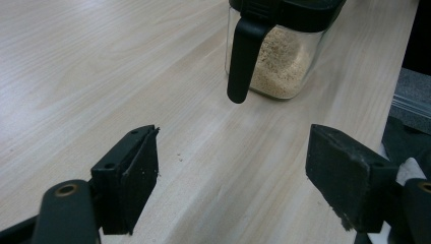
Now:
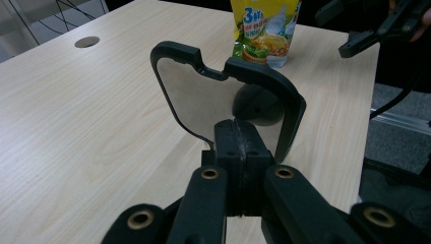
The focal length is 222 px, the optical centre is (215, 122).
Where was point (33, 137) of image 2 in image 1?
[36, 31]
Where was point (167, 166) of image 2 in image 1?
[180, 66]
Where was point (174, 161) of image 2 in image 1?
[188, 63]
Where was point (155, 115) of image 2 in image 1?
[169, 24]
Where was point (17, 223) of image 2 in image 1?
[17, 98]
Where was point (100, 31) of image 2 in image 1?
out of view
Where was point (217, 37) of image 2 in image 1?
out of view
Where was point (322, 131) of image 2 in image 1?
[353, 54]
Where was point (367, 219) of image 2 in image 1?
on the gripper
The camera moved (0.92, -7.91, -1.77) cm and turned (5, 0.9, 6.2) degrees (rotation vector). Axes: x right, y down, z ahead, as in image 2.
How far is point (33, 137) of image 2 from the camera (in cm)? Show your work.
In image 1: (36, 31)
Lens distortion: small
Without the rotation = (36, 31) rotated by (-5, -0.9, -6.2) degrees = (28, 71)
Disparity in y = 71 − 137 = -66 px
Pixels from centre = 71 − 122 = -51 px
Depth = (focal length × move down − pixels from centre × move ahead) ÷ disparity = (222 × (-7.91) − (-51) × (-1.77)) ÷ (-66) = (-1756.02 − 90.27) ÷ (-66) = -1846.29 ÷ (-66) = 28.0 cm
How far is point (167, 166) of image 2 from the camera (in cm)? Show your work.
In image 1: (180, 66)
Lens distortion: small
Without the rotation = (180, 66) rotated by (-5, -0.9, -6.2) degrees = (172, 90)
Disparity in y = 90 − 166 = -76 px
Pixels from centre = 90 − 122 = -32 px
Depth = (focal length × move down − pixels from centre × move ahead) ÷ disparity = (222 × (-7.91) − (-32) × (-1.77)) ÷ (-76) = (-1756.02 − 56.64) ÷ (-76) = -1812.66 ÷ (-76) = 23.9 cm
